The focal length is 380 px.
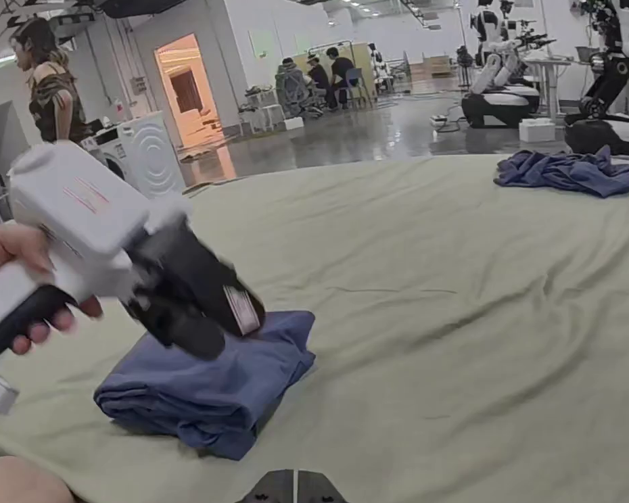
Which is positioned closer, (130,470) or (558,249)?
(130,470)

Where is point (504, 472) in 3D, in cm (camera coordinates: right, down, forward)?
(15.1, 16.4, 24.0)

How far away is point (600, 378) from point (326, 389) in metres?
0.280

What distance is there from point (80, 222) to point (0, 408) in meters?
0.139

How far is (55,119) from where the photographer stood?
49.37 inches

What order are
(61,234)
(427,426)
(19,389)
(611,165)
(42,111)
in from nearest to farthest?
1. (61,234)
2. (427,426)
3. (19,389)
4. (611,165)
5. (42,111)

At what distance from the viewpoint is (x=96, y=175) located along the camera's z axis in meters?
0.252

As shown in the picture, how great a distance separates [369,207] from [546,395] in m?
0.576

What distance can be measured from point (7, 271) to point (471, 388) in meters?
0.401

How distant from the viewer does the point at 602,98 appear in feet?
6.699

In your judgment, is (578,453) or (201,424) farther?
(201,424)

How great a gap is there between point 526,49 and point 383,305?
169.91 inches

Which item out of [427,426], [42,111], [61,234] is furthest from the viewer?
[42,111]

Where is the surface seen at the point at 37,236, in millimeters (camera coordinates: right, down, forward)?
(-191, -18, 224)

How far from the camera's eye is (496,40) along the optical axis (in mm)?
3366

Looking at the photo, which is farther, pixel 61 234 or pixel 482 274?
pixel 482 274

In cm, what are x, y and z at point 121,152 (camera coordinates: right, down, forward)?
(-147.4, -81.9, 271.5)

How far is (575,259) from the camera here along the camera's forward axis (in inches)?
19.12

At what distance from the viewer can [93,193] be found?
0.245m

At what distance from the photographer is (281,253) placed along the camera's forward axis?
68.7cm

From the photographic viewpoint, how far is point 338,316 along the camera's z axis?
1.565ft

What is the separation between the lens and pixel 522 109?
3.564 metres

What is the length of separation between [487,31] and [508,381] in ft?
13.745
